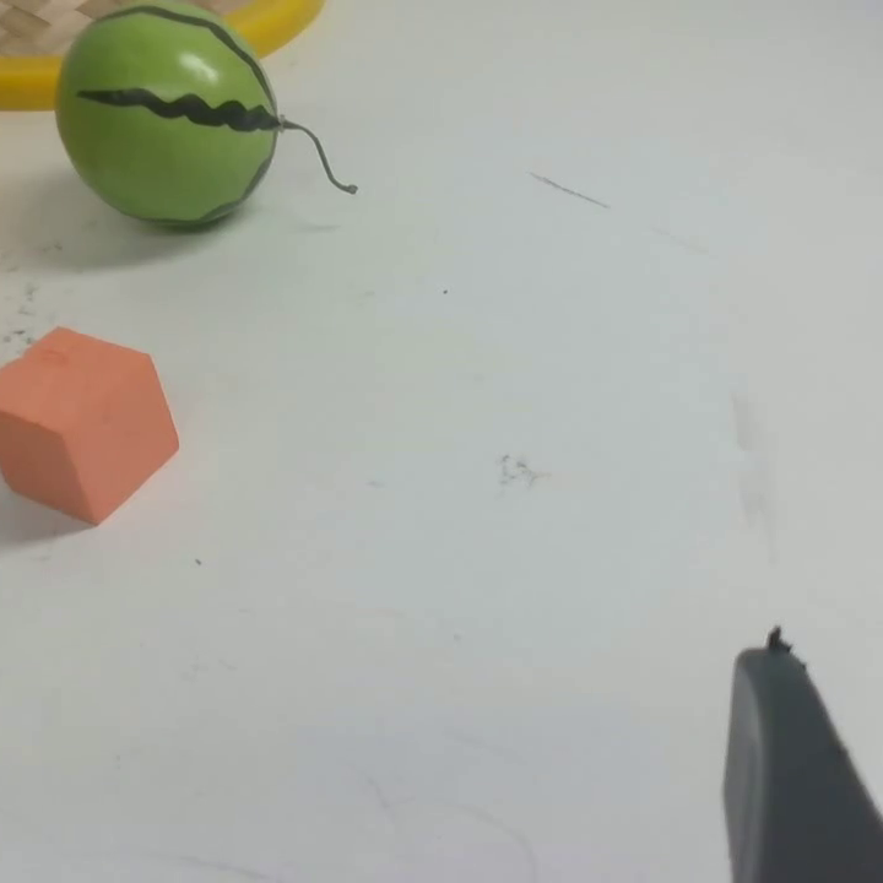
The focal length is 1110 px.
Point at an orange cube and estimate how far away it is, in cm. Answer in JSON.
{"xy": [75, 421], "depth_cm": 29.1}
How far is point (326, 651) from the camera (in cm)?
27.3
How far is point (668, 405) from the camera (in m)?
0.328
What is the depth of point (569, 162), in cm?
43.3
